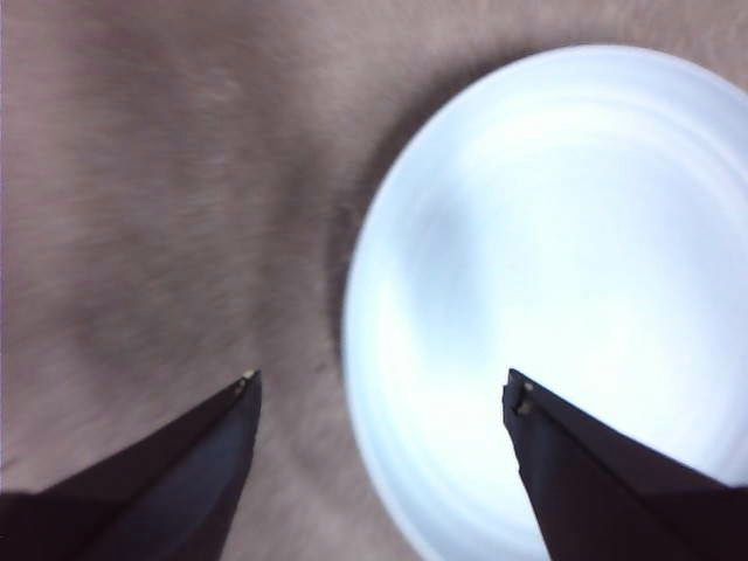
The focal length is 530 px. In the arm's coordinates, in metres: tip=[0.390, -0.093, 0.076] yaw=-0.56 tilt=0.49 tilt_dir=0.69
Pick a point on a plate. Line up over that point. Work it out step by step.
Plate: at (554, 234)
Spot straight below the gripper: (359, 375)
Error right in the picture ≈ 0.078 m
Error up in the picture ≈ 0.052 m
Picture right, in the arm's axes = (cos(yaw), sin(yaw)) = (cos(-0.56), sin(-0.56)) = (0.847, -0.531)
Picture up, in the arm's axes = (-sin(yaw), cos(yaw)) = (0.531, 0.847)
Move = error right × picture right + error up × picture up = 0.078 × (0.847, -0.531) + 0.052 × (0.531, 0.847) = (0.094, 0.003) m
Goal = tip + move = (0.390, -0.093) + (0.094, 0.003) = (0.484, -0.090) m
Distance to move = √(0.094² + 0.003²) = 0.094 m
Lined up already (within 0.02 m)? 0.094 ≥ 0.02, so no
